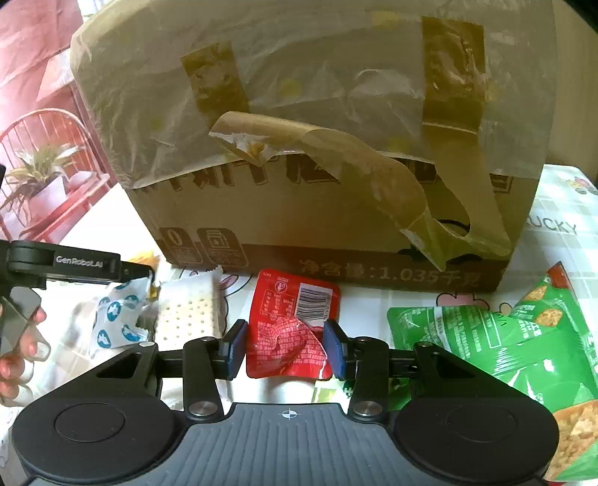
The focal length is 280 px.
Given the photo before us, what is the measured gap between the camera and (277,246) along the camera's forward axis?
198 mm

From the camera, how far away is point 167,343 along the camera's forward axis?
183 mm

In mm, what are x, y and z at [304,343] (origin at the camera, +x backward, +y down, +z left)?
(-136, 41, -8)

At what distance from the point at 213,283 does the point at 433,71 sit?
204mm

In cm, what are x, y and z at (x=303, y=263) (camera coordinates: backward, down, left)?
(-20.3, 0.2, -1.1)

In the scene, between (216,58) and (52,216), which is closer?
(216,58)

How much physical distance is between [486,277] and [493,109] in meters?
0.117

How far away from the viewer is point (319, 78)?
0.105 meters

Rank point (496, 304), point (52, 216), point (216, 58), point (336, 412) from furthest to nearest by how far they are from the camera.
point (52, 216) > point (496, 304) > point (216, 58) > point (336, 412)

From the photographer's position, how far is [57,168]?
634mm

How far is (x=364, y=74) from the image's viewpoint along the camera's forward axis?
98 mm

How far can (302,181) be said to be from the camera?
0.151m

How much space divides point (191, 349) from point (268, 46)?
0.419 feet

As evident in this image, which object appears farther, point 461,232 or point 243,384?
point 243,384

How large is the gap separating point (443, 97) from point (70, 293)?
39.8cm

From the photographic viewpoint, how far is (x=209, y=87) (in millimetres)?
119

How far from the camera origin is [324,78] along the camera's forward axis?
0.342ft

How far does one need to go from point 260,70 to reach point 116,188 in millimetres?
510

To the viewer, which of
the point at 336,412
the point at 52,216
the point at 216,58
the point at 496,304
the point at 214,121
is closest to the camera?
the point at 336,412

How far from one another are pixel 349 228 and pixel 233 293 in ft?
0.372

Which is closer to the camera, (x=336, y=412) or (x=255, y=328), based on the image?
(x=336, y=412)

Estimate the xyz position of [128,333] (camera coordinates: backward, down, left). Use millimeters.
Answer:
(-182, 55, 120)

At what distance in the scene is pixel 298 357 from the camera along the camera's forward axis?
0.443 ft
